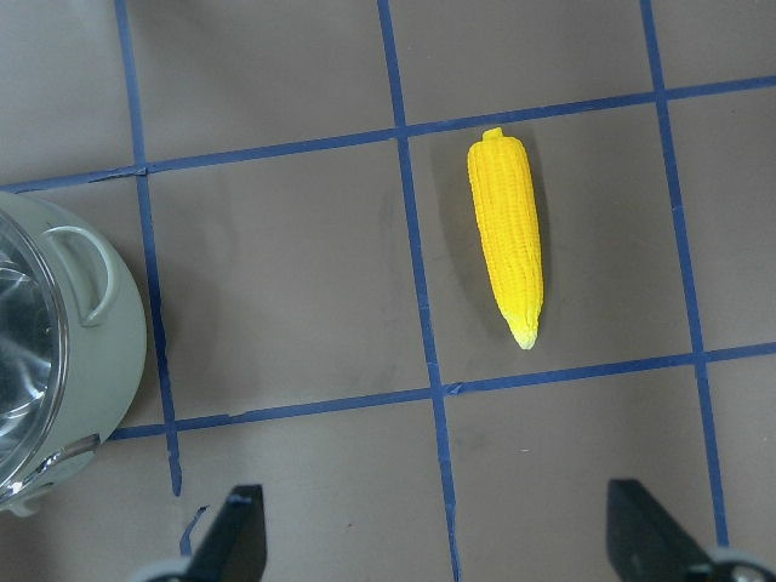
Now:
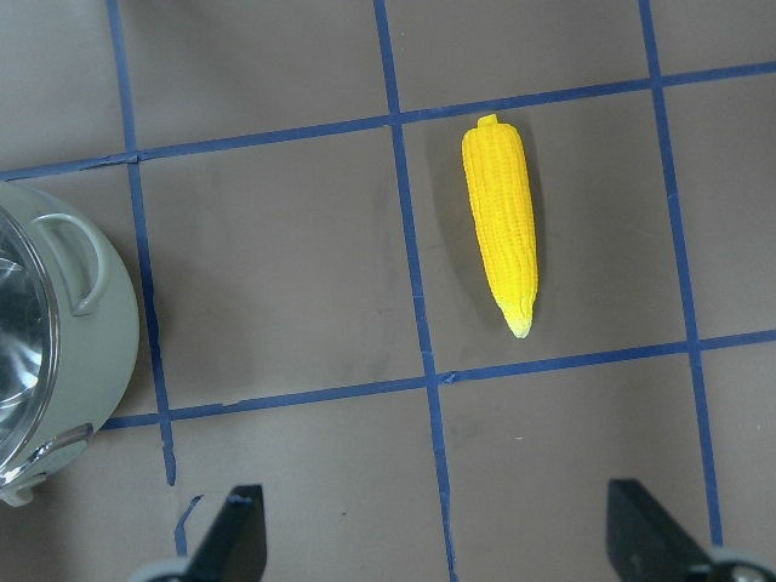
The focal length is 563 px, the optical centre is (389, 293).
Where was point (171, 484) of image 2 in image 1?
[177, 495]
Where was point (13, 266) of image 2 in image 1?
[22, 277]
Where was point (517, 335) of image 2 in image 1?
[522, 346]
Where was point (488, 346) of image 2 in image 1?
[493, 357]
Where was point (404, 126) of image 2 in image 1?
[410, 139]
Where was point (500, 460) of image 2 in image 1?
[506, 471]
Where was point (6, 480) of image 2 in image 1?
[13, 491]
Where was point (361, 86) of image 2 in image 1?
[368, 100]
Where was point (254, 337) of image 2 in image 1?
[260, 348]
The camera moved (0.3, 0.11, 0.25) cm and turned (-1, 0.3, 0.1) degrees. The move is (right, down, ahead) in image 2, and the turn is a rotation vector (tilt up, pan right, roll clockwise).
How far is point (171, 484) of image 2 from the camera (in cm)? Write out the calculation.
In image 1: (177, 495)
Lens distortion: small
With the camera's turn undone = (177, 495) rotated by (1, -0.3, -0.1) degrees = (175, 485)
Shift in x = 175 - 171 = 4 px, too small to triangulate
Depth ~ 51.2 cm
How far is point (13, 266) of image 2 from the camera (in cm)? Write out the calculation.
In image 1: (22, 277)
Lens distortion: small
With the camera's turn undone = (22, 277) rotated by (1, -0.3, -0.1) degrees = (18, 268)
Shift in x = 18 - 13 = 5 px, too small to triangulate
Depth ~ 47.1 cm
